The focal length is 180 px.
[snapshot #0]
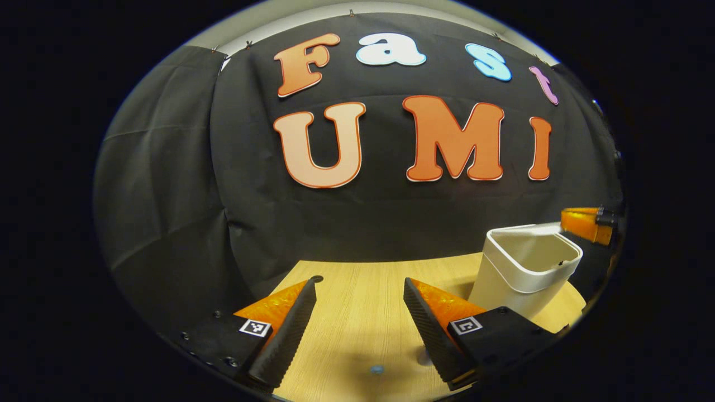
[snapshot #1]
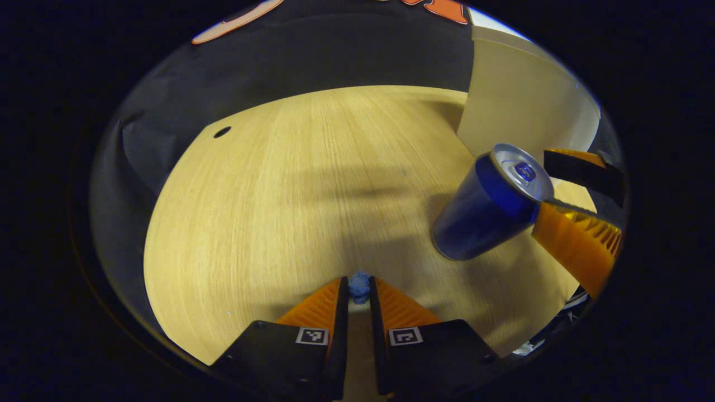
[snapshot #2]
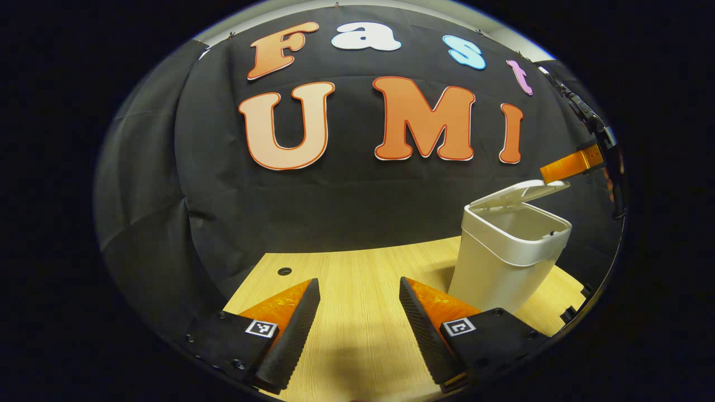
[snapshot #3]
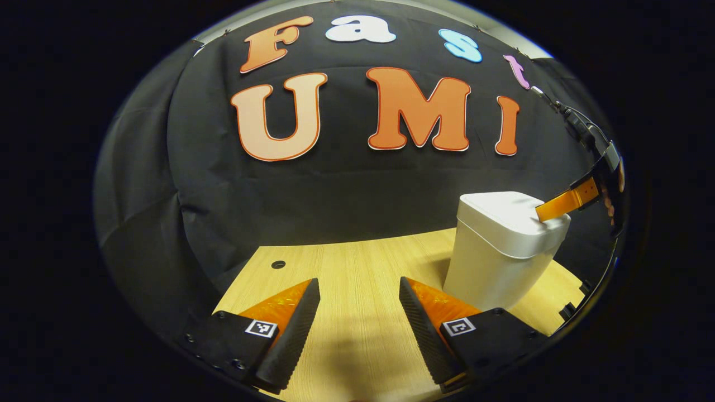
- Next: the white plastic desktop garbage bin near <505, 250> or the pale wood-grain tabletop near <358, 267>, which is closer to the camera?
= white plastic desktop garbage bin
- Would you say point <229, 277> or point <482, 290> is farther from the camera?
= point <229, 277>
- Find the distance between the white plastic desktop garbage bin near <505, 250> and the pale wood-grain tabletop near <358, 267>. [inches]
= 15.7
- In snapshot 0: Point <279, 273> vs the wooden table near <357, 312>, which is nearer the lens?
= wooden table near <357, 312>
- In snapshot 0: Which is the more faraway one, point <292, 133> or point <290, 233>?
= point <290, 233>
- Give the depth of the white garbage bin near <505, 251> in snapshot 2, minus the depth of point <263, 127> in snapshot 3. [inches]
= -9.4
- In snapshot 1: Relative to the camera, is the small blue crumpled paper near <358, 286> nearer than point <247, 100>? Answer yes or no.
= Yes
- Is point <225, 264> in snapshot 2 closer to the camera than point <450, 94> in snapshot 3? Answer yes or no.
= No
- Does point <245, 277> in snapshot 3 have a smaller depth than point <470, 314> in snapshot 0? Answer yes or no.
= No
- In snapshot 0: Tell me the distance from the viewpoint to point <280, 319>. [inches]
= 2.8
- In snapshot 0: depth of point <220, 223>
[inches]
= 19.9
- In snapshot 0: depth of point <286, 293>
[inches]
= 4.1
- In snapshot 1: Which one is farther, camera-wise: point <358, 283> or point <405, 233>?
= point <405, 233>
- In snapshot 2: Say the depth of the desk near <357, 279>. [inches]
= 18.7
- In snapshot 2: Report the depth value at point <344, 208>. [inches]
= 21.9
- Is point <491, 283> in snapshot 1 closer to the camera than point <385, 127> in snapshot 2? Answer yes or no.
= Yes
